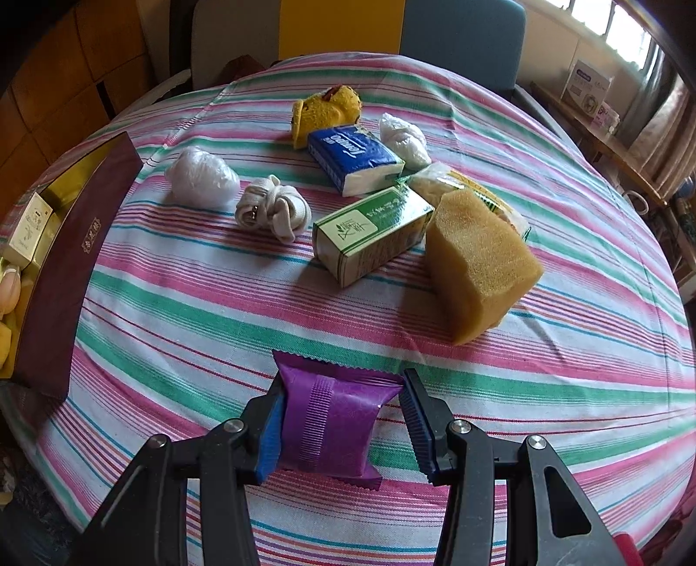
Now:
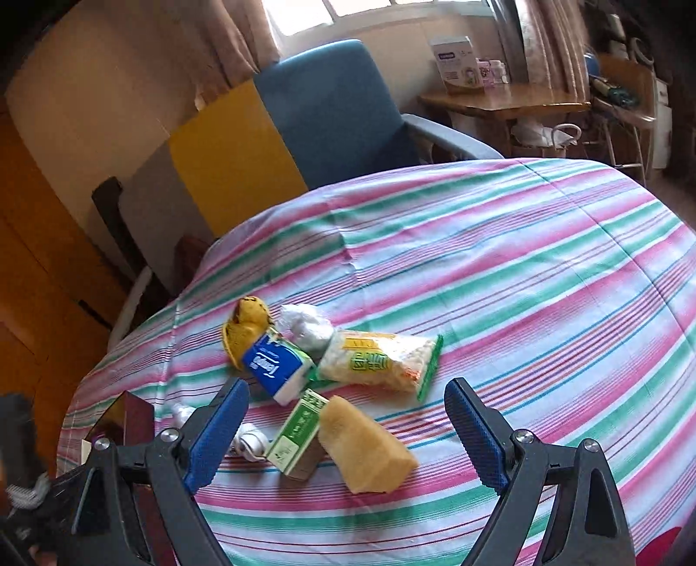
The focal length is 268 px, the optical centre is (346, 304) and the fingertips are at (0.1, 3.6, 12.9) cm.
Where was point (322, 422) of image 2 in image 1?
[446, 205]
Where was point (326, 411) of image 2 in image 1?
[453, 197]
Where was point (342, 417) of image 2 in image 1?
[477, 210]
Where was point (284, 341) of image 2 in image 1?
[376, 139]
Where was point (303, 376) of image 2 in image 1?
[385, 178]
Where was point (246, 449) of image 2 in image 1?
[282, 212]
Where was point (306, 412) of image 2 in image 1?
[397, 200]
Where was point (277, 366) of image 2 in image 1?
[363, 151]
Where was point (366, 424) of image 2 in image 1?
[508, 228]
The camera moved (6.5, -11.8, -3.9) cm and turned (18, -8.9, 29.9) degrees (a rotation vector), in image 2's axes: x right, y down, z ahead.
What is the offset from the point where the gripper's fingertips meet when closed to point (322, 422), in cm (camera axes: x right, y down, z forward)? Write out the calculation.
In image 1: (446, 205)
Lens distortion: too large to triangulate
Depth ≈ 17.1 cm
Right of the camera ≈ -1.7 cm
Down from the camera ≈ 8.1 cm
Offset = (right, down, depth) − fingertips = (-1.7, 8.1, 17.1) − (0.1, 3.6, 12.9) = (-1.8, 4.5, 4.2) cm
Would closing now pinch that exact spot? no
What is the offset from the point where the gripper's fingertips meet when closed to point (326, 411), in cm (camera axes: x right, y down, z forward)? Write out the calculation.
In image 1: (453, 197)
Lens distortion: too large to triangulate
Depth ≈ 17.3 cm
Right of the camera ≈ -1.4 cm
Down from the camera ≈ 7.4 cm
Offset = (right, down, depth) − fingertips = (-1.4, 7.4, 17.3) − (0.1, 3.6, 12.9) = (-1.5, 3.8, 4.4) cm
Would closing now pinch that exact spot? no
